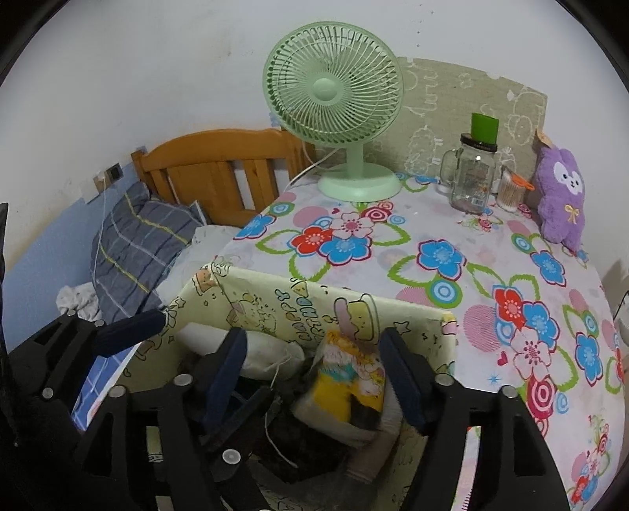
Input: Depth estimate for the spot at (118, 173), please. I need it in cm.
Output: 84.1
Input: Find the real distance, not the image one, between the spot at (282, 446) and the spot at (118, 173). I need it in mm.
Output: 1319
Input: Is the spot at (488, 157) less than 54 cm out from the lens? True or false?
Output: True
